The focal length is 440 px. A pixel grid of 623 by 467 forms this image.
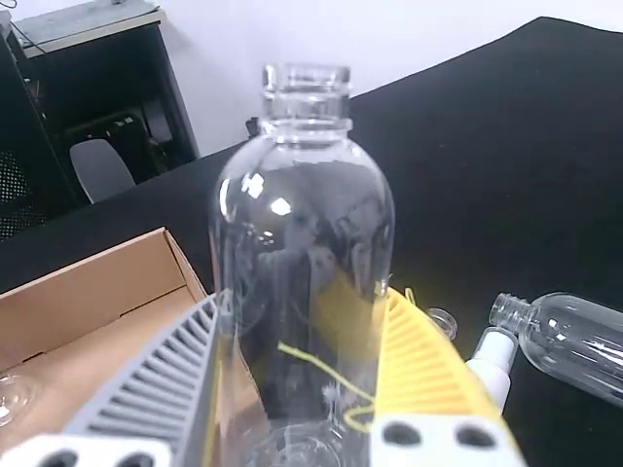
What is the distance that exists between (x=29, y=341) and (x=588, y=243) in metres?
0.38

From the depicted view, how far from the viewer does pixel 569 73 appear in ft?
1.85

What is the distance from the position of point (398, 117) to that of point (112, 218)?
0.35 metres

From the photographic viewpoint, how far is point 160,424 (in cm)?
8.0

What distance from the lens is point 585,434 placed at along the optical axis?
20.8cm

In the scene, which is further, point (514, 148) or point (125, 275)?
point (514, 148)

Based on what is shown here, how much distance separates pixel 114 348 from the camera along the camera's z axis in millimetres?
294

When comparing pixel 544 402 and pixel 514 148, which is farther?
pixel 514 148

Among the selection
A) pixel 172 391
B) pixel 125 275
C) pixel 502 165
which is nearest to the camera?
pixel 172 391

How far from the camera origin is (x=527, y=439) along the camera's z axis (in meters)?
0.21

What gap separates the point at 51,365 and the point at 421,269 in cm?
25.7

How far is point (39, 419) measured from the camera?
0.872ft

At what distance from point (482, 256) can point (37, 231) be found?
1.366 ft

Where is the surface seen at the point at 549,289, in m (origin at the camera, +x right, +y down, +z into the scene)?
(0.159, 0.038, 0.283)

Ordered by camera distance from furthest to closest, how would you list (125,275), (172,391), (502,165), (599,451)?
(502,165), (125,275), (599,451), (172,391)

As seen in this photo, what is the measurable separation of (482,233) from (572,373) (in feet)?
0.47

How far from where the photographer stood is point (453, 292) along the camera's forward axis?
0.29m

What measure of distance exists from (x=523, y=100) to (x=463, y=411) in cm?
52.9

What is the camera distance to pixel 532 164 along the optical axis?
1.329 feet

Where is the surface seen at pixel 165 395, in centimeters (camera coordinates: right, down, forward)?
(-2.6, 3.2, 8.6)

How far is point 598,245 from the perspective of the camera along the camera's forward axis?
30.8 centimetres

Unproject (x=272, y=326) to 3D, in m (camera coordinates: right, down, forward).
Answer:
(-0.006, 0.021, 0.097)
